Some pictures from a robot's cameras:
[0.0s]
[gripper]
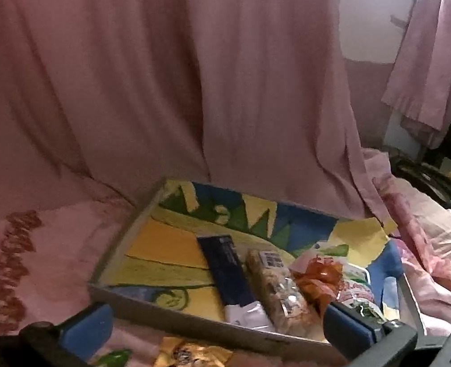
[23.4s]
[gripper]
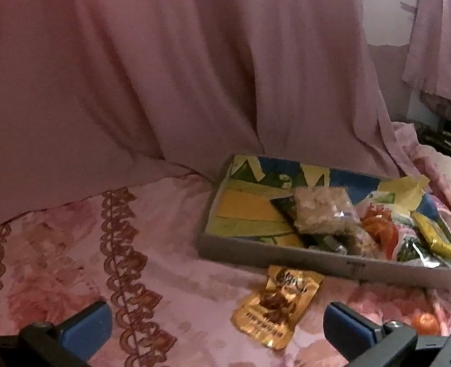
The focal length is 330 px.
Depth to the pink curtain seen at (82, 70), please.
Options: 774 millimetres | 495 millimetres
495 millimetres
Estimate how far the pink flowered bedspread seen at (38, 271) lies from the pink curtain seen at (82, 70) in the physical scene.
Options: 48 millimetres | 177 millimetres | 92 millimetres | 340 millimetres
340 millimetres
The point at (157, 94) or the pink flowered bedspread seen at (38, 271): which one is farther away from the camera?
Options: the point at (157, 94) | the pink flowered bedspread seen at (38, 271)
the point at (157, 94)
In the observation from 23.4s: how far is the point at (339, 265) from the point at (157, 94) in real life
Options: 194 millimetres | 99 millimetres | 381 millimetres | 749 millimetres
381 millimetres
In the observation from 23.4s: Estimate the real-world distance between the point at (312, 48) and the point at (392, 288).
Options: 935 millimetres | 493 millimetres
493 millimetres
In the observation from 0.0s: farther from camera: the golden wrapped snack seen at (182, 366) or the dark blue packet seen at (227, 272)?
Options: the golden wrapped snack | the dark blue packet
the dark blue packet
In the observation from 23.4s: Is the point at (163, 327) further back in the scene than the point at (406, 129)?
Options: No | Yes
No
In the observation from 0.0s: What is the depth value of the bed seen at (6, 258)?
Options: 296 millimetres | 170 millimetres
296 millimetres
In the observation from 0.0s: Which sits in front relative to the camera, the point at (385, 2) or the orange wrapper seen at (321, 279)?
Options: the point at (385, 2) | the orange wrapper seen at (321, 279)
the orange wrapper seen at (321, 279)
